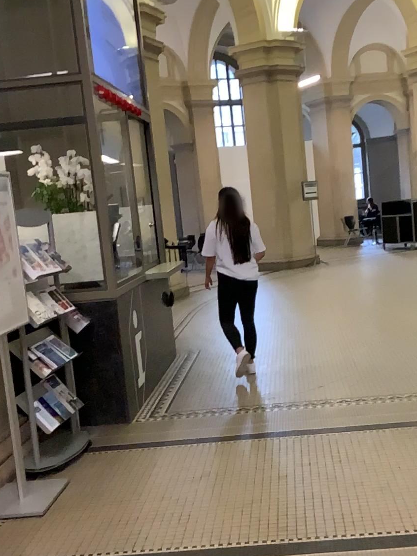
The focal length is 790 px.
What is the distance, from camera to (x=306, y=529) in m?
3.56

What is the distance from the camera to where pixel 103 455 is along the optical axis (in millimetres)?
4950

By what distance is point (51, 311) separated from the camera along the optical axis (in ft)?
16.1

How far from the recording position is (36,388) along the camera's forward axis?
186 inches

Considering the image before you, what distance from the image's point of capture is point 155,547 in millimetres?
3571

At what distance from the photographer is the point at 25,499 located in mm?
4309
